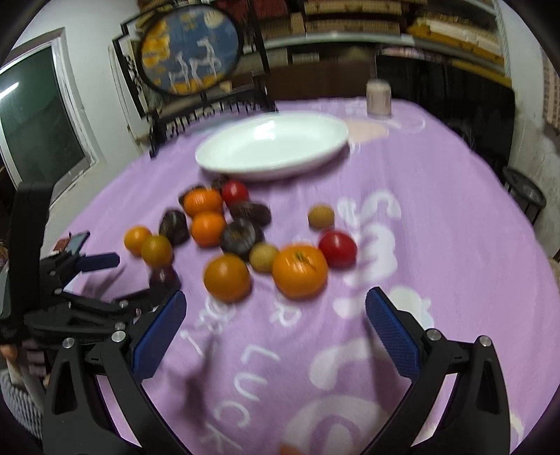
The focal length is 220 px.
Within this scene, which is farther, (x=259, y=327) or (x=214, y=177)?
(x=214, y=177)

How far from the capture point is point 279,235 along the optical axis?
0.208 metres

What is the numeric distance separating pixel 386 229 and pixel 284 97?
3.947 feet

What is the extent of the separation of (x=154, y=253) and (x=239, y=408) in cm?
15.9

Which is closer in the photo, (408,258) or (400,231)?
(408,258)

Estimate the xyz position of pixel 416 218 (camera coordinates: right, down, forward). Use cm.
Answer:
(13.8, -0.9, 18.2)

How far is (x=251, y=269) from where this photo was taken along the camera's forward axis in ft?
0.597

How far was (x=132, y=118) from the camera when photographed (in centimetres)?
110.7

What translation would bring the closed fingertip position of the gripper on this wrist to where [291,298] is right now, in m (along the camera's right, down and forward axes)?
(0.009, 0.016, 0.027)

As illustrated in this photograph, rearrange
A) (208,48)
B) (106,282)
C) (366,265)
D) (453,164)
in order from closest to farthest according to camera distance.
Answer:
1. (366,265)
2. (106,282)
3. (453,164)
4. (208,48)

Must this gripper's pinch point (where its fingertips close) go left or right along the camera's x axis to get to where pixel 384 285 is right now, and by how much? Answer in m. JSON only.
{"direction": "right", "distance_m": 0.077}

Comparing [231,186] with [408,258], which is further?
[231,186]

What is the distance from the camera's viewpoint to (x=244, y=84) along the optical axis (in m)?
1.079

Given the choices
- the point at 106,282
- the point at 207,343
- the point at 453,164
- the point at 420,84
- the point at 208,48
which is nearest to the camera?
the point at 207,343

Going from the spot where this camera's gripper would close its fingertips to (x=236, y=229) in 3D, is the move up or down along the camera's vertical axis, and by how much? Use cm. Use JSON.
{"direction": "up", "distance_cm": 3.5}

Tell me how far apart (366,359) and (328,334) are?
3.2 cm

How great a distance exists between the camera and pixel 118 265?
21.8cm

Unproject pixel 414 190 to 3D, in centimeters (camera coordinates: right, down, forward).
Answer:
(16.0, -4.4, 21.2)

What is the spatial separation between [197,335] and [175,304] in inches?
2.43

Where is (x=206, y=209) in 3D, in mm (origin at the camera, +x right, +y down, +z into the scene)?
(-76, -20, 222)

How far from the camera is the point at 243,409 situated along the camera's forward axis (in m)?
0.098

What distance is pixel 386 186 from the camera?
22.6 cm

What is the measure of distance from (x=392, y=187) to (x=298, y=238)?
0.129 meters

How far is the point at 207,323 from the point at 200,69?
61.6 centimetres

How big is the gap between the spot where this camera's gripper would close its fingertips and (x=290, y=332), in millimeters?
36

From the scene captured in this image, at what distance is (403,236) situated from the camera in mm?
170

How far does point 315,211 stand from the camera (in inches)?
7.68
